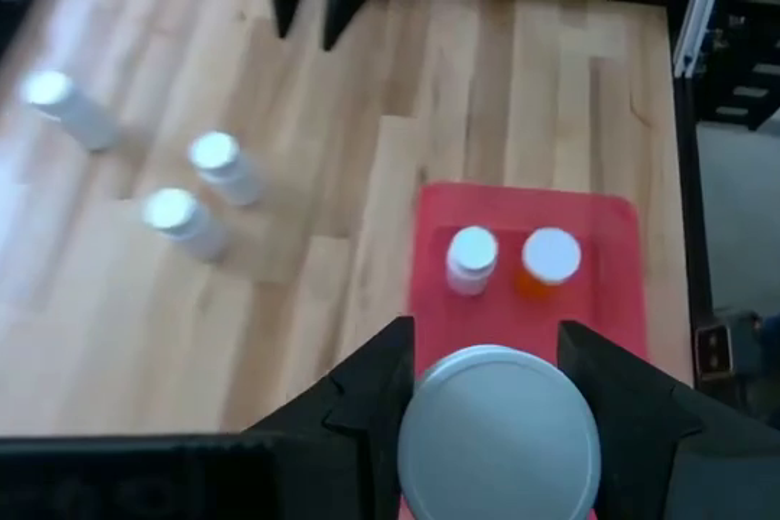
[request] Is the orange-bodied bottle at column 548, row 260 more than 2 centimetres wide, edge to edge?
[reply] Yes.
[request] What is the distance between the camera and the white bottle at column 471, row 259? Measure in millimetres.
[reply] About 366 millimetres.
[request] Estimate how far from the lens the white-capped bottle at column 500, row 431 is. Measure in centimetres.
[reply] About 7.9 centimetres.
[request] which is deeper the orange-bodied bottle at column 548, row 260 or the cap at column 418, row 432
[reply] The orange-bodied bottle.
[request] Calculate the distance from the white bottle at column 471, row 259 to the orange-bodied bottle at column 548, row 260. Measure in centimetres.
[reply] About 6.1 centimetres.
